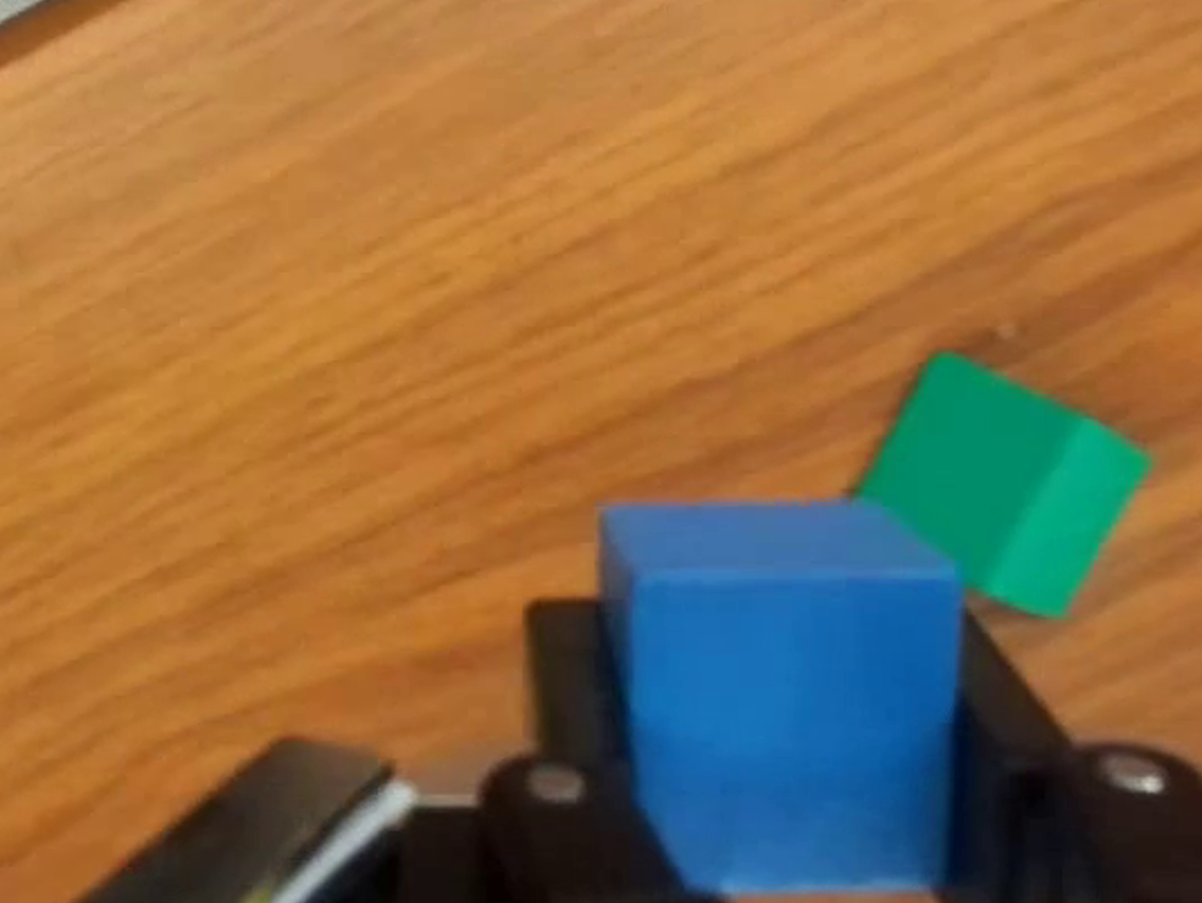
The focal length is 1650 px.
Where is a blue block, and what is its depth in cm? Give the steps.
Location: (782, 600)
Edges: (624, 699), (955, 692)
Size in the image = sqrt((955 - 624)**2 + (699 - 692)**2) = 331 px
Actual size ~ 2.9 cm
Distance = focal length * actual size / size in the image = 1650 * 2.9 / 331 = 14.5 cm
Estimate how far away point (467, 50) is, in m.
0.24
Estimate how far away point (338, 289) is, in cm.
25.2
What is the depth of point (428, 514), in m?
0.26
